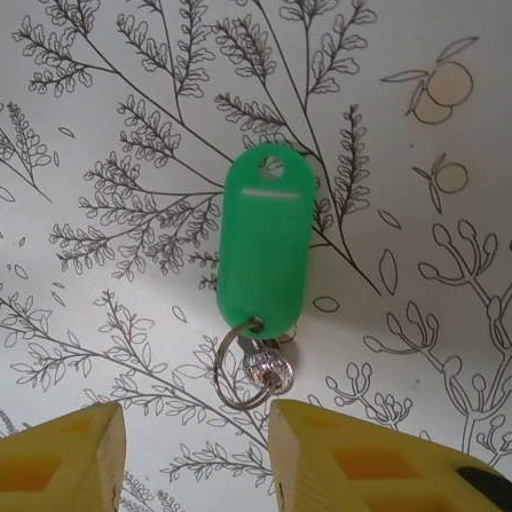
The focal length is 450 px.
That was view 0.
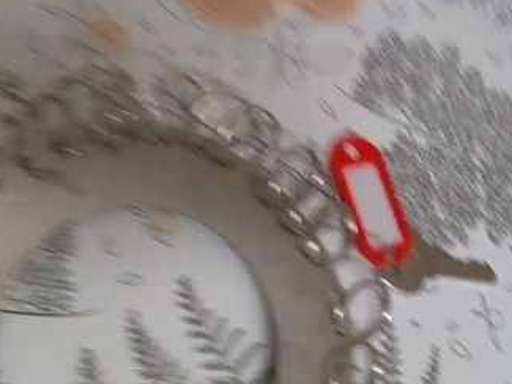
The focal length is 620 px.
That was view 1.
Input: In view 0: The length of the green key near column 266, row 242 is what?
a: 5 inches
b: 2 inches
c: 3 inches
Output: b: 2 inches
